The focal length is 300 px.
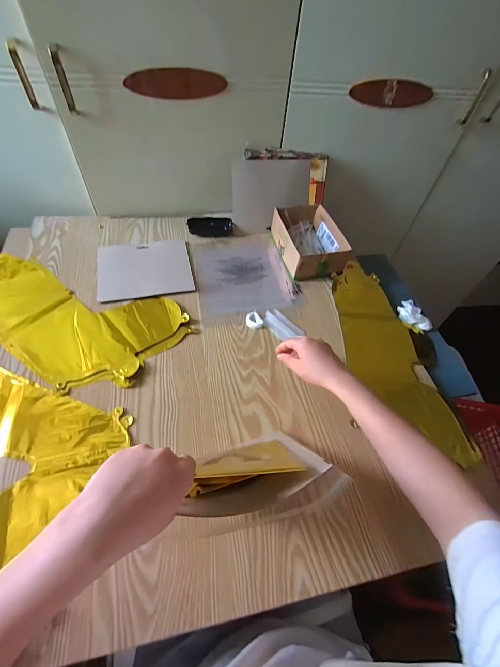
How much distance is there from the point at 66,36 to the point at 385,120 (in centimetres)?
68.8

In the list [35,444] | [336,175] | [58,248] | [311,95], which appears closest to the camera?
[35,444]

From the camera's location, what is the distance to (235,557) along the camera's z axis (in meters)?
0.38

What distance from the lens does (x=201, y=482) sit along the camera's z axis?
0.33 metres

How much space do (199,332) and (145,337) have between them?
9.8 cm

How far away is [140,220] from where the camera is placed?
784 mm

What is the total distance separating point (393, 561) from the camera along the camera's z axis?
39.0 centimetres

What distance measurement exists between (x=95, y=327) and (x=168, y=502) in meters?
0.42

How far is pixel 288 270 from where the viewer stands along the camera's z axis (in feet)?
2.27

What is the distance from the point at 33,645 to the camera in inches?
12.56

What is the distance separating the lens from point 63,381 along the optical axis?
50.0 cm

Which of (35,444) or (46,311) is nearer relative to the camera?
(35,444)

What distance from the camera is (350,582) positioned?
37.0cm

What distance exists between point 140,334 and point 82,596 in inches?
14.55

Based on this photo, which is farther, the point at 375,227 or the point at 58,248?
the point at 375,227

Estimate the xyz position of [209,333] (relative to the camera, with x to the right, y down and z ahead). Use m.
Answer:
(-0.077, 0.000, 0.584)

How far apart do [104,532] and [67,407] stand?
331mm

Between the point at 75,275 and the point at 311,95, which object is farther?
the point at 311,95

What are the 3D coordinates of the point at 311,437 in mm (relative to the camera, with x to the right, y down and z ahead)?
(96, 163, 475)

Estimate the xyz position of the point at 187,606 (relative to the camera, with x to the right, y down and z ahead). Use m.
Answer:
(-0.072, 0.313, 0.348)

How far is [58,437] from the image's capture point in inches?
17.36

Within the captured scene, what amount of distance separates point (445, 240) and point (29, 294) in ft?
5.51

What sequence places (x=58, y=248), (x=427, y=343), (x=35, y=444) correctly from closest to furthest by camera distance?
1. (x=35, y=444)
2. (x=427, y=343)
3. (x=58, y=248)
